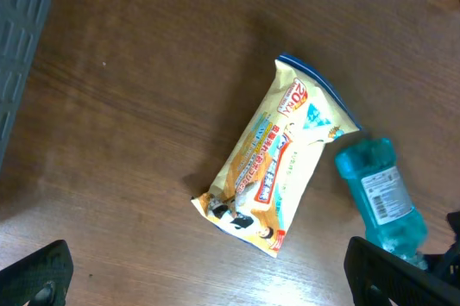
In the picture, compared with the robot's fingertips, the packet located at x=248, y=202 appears higher.
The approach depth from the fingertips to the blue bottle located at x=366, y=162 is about 23.0 centimeters.
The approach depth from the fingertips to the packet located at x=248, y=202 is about 17.2 centimeters.
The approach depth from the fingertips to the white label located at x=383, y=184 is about 21.0 centimeters.
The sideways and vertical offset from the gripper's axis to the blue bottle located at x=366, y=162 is 19.0 centimeters to the right and 8.5 centimeters down.
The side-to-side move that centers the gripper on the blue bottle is 19.0 centimeters to the right.
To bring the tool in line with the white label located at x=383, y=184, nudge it right.
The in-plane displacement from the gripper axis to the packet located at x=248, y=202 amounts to 4.1 centimeters to the right and 10.3 centimeters down.
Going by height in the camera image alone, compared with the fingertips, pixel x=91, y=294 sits lower.
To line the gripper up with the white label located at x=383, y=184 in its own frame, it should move 20.5 centimeters to the right and 10.3 centimeters down.
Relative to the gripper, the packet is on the right.
